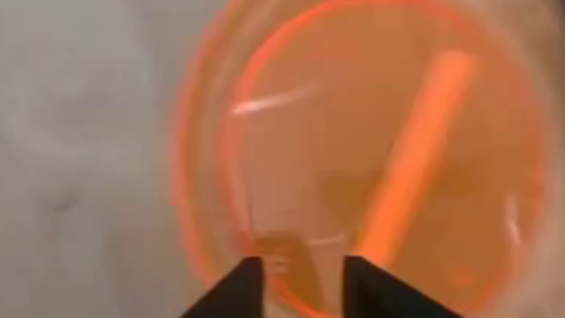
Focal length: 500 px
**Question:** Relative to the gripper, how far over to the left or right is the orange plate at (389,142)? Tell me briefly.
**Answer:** 34 mm to the right.

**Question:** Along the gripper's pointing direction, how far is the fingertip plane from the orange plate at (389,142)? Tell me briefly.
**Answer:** The orange plate at (389,142) is 62 mm ahead.

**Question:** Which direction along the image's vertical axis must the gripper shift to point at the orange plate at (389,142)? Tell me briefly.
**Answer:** Move the hand up.

